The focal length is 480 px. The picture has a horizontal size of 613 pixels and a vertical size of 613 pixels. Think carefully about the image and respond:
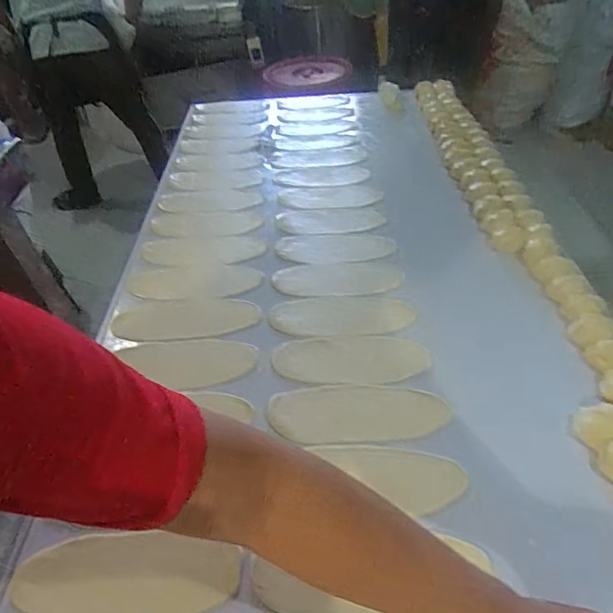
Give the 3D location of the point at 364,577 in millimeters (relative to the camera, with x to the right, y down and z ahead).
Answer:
(44, 206, 362)

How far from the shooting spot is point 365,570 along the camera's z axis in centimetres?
36.2

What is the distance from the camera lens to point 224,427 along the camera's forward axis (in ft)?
1.17

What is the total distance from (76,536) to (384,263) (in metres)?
0.62

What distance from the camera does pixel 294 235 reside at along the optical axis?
929 mm

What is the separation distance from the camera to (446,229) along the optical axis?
959 millimetres

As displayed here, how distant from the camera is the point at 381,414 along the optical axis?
65.3 cm

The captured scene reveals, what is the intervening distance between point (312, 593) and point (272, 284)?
48.7 centimetres

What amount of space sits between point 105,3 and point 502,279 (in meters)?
2.33

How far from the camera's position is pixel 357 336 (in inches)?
28.88

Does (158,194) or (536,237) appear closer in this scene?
(536,237)

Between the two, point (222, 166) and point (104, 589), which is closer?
point (104, 589)

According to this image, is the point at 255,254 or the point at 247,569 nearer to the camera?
the point at 247,569

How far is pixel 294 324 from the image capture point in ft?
2.48

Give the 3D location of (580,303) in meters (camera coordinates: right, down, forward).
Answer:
(0.409, -0.004, 0.710)

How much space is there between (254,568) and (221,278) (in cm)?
48.7

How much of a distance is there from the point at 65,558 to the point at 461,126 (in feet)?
3.91

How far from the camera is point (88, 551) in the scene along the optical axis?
0.51 meters

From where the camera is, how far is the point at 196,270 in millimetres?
873

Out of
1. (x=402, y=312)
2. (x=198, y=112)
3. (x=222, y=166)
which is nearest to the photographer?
(x=402, y=312)

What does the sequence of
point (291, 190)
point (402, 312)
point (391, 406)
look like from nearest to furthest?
point (391, 406), point (402, 312), point (291, 190)

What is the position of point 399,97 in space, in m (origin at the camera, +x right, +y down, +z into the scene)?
(0.280, -0.629, 1.431)

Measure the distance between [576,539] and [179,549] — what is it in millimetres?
422
